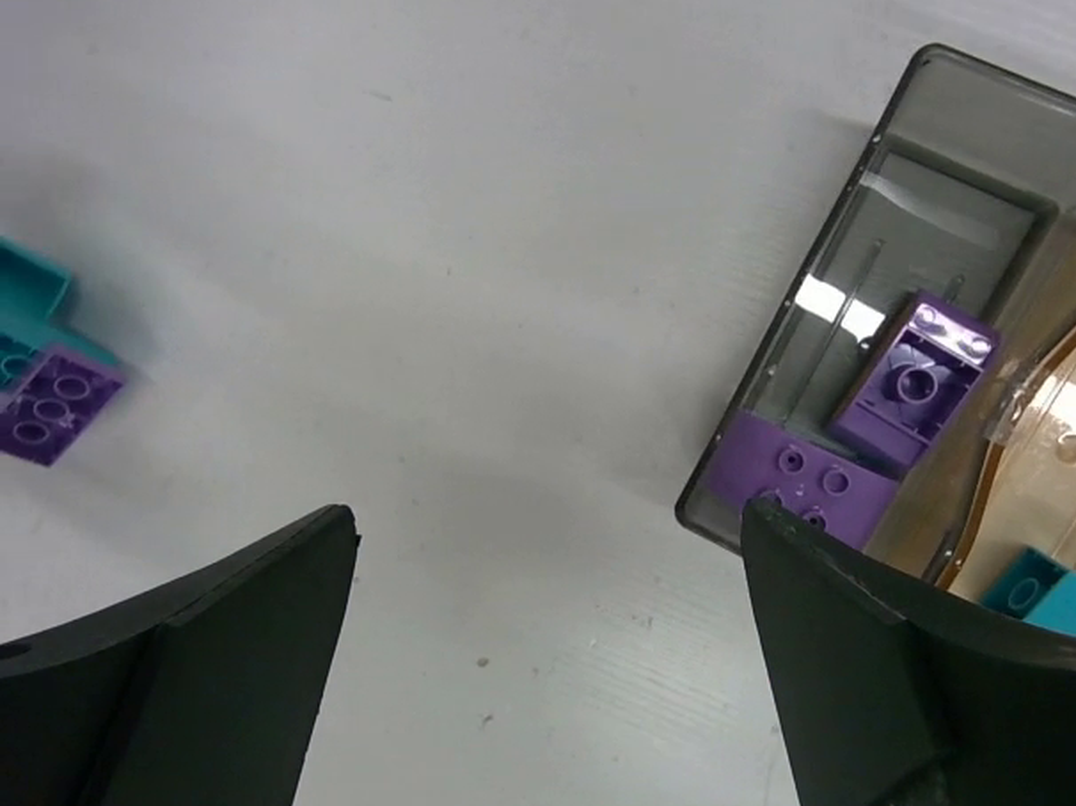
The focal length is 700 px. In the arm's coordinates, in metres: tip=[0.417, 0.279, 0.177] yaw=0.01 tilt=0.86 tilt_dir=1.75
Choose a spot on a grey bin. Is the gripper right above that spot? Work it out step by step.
Grey bin: pixel (968, 137)
Where the gripper would land: (630, 459)
Offset right in the picture ~ 0.118 m
Offset up in the picture ~ 0.110 m
Picture right, in the arm's axes = (cos(yaw), sin(yaw)) = (cos(0.01), sin(0.01)) = (1.000, 0.010)
Picture up, in the arm's axes = (-sin(yaw), cos(yaw)) = (-0.010, 1.000)
Move = offset right * picture right + offset up * picture up = 0.118 * (1.000, 0.010) + 0.110 * (-0.010, 1.000) = (0.117, 0.111) m
Goal = tip + move = (0.417, 0.279) + (0.117, 0.111) = (0.534, 0.390) m
Distance to move = sqrt(0.117**2 + 0.111**2) = 0.161 m
Lined up (within 0.02 m)? 0.161 >= 0.02, so no
